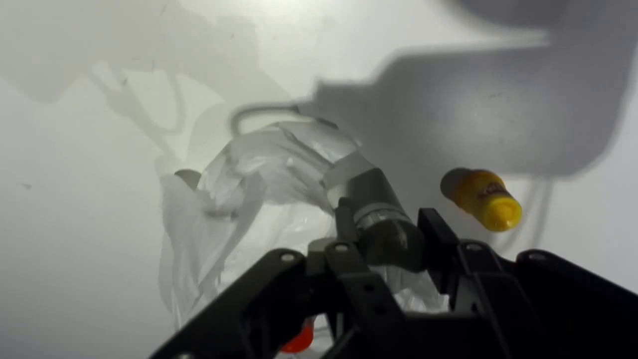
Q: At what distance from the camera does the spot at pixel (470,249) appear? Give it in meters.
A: Its depth is about 0.127 m.
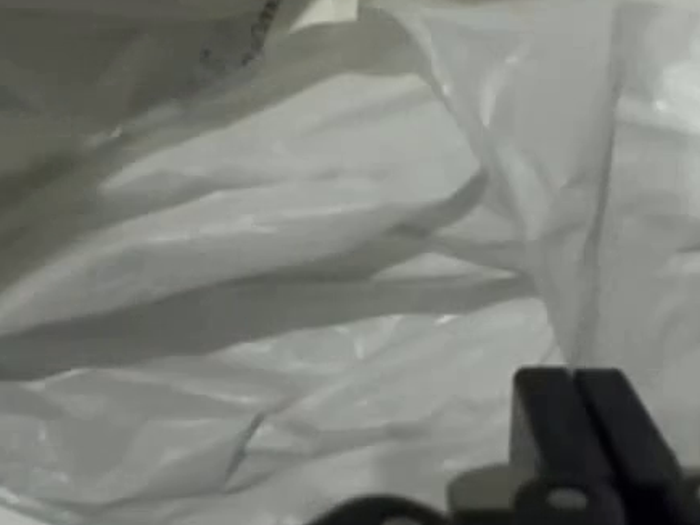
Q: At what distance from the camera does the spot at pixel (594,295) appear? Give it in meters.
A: Its depth is about 0.212 m.
